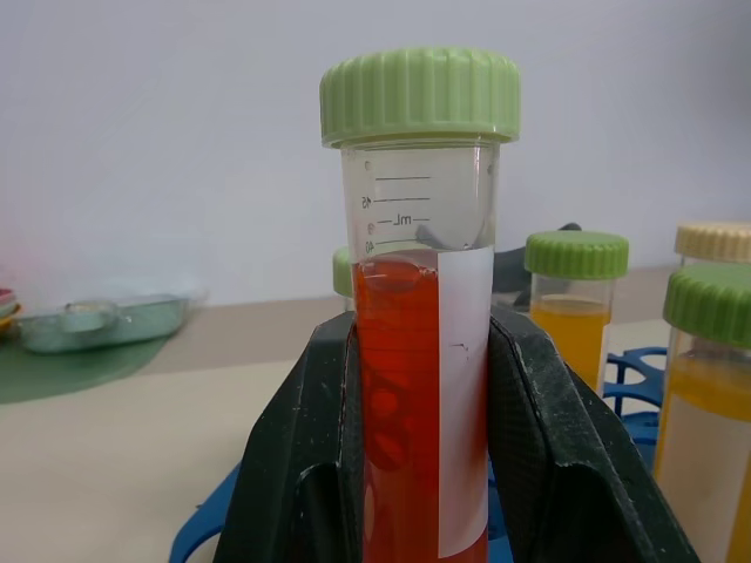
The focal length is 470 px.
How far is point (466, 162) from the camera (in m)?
0.074
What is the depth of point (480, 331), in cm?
8.0
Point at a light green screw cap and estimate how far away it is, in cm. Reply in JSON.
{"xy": [405, 93], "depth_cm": 6.8}
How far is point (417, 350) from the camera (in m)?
0.078
